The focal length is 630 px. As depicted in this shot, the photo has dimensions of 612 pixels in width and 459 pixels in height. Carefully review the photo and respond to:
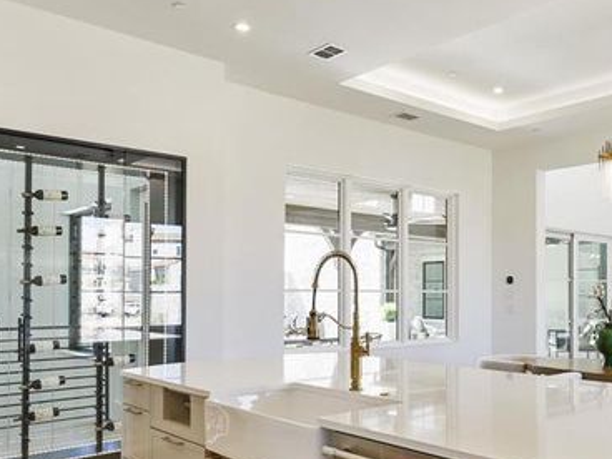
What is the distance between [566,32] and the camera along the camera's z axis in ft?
16.0

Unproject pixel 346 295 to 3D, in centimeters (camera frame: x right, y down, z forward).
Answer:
(45, 69, 649)

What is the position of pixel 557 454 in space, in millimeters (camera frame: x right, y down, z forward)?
(604, 540, 1403)

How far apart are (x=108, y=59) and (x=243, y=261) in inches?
74.3

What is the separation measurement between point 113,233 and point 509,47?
3488 millimetres

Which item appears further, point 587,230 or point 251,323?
point 587,230

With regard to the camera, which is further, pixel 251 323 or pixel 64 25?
pixel 251 323

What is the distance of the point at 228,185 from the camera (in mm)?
5667

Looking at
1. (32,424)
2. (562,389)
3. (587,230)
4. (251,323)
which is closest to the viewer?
(562,389)

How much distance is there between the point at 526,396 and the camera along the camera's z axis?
224 cm

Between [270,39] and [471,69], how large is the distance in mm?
2063

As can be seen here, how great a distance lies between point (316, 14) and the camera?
4342 mm

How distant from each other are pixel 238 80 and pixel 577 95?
3.34 m

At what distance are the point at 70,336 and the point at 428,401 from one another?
328cm

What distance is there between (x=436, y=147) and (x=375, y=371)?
473cm

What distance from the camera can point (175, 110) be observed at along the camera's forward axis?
16.7 feet

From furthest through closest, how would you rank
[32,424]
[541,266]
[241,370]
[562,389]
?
[541,266] → [32,424] → [241,370] → [562,389]

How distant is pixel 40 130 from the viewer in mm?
4488

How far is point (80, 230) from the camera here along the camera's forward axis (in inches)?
189

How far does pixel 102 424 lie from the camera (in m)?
4.72

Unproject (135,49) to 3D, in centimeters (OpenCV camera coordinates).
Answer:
(-119, -128, 492)

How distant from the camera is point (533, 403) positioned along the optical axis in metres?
2.10

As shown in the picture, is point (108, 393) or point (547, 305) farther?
point (547, 305)
